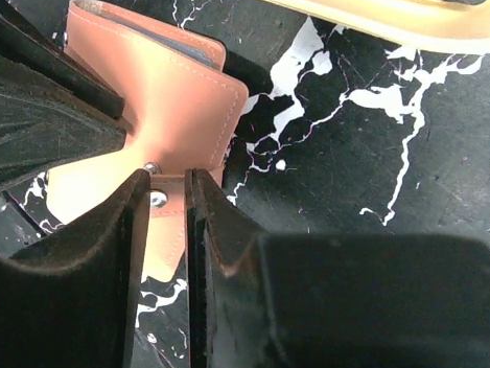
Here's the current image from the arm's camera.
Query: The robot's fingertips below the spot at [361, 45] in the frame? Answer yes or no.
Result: Yes
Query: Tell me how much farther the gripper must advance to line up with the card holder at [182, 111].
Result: 0.021 metres
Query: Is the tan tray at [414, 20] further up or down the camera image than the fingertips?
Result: Up
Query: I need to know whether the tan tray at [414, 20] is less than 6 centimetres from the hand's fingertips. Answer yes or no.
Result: No
